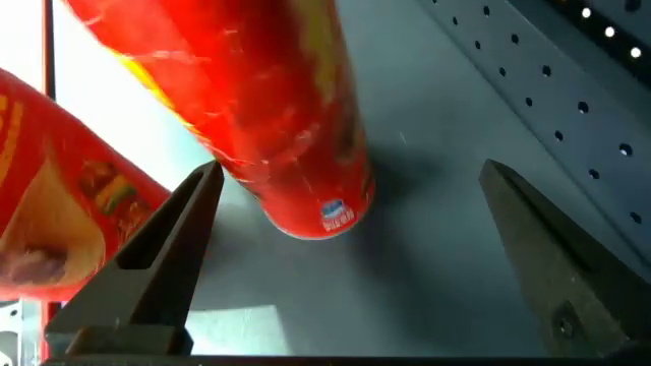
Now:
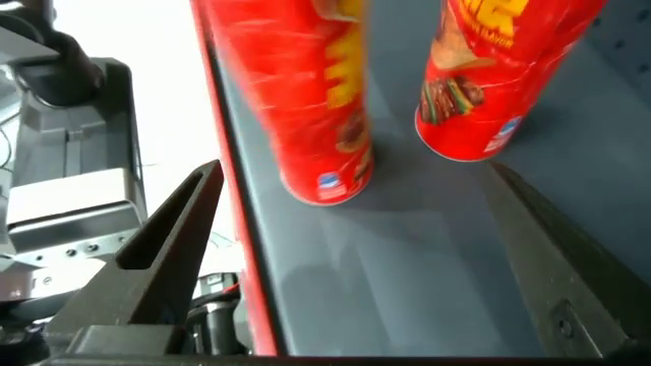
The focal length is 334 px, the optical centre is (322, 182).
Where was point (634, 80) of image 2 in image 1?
[537, 119]
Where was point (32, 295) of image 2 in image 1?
out of view
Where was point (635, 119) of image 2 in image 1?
[542, 167]
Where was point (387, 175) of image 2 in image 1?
[236, 261]
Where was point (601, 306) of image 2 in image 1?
on the gripper
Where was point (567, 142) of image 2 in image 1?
[460, 204]
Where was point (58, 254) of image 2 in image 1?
out of view
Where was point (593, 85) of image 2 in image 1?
[495, 125]
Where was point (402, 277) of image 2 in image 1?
out of view
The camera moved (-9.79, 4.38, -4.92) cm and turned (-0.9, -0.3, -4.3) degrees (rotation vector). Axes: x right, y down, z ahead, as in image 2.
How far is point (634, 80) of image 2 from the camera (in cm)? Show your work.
In image 1: (537, 119)
Lens distortion: small
With the camera's turn undone = (537, 119) rotated by (0.9, 0.3, 4.3) degrees = (544, 130)
Shift in x = 544 − 634 = -90 px
Pixels from centre = 544 − 322 = 222 px
Depth = (focal length × move right − pixels from centre × move ahead) ÷ shift = (334 × (-9.79) − 222 × (-4.92)) ÷ (-90) = (-3269.86 − (-1092.24)) ÷ (-90) = -2177.62 ÷ (-90) = 24.2 cm
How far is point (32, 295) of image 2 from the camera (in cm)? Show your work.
In image 1: out of view, so can't triangulate
Depth by eye ≈ 38.3 cm
